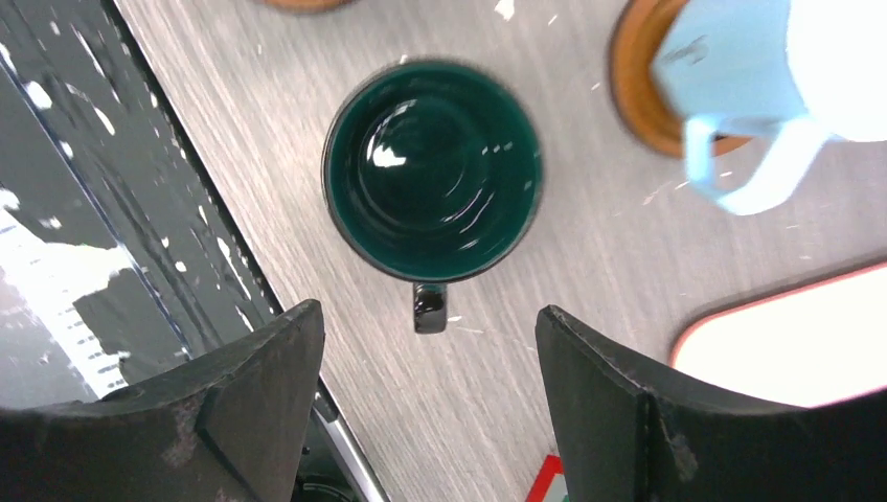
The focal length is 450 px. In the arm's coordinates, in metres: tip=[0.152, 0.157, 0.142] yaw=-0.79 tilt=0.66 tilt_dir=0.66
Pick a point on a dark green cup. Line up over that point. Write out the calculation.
Dark green cup: pixel (432, 159)
Where the gripper would land: (421, 279)
Gap right in the picture ≈ 0.011 m
Gap up in the picture ≈ 0.048 m
Picture right, in the arm's axes = (cos(yaw), sin(yaw)) = (cos(-0.79), sin(-0.79)) = (0.704, -0.710)
Picture up, in the arm's axes = (-sin(yaw), cos(yaw)) = (0.710, 0.704)
Move = gap right × picture right + gap up × picture up = 0.011 × (0.704, -0.710) + 0.048 × (0.710, 0.704) = (0.042, 0.026) m
Goal = tip + move = (0.152, 0.157) + (0.042, 0.026) = (0.194, 0.183) m
Distance to move = √(0.042² + 0.026²) = 0.049 m
Lined up before moving (within 0.02 m)? 0.049 ≥ 0.02, so no
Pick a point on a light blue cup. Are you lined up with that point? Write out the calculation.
Light blue cup: pixel (765, 72)
Where the gripper would land: (421, 279)
Gap right in the picture ≈ 0.126 m
Gap up in the picture ≈ 0.080 m
Picture right, in the arm's axes = (cos(yaw), sin(yaw)) = (cos(-0.79), sin(-0.79)) = (0.704, -0.710)
Picture up, in the arm's axes = (-sin(yaw), cos(yaw)) = (0.710, 0.704)
Move = gap right × picture right + gap up × picture up = 0.126 × (0.704, -0.710) + 0.080 × (0.710, 0.704) = (0.146, -0.033) m
Goal = tip + move = (0.152, 0.157) + (0.146, -0.033) = (0.298, 0.124) m
Distance to move = √(0.146² + (-0.033)²) = 0.150 m
Lined up (within 0.02 m)? 0.150 ≥ 0.02, so no
